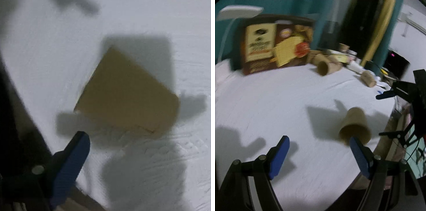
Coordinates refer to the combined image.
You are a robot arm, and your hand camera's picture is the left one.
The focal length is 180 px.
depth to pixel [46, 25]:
21.4cm
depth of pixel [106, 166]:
18.2cm
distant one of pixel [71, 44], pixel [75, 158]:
pixel [71, 44]
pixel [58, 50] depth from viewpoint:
20.8cm
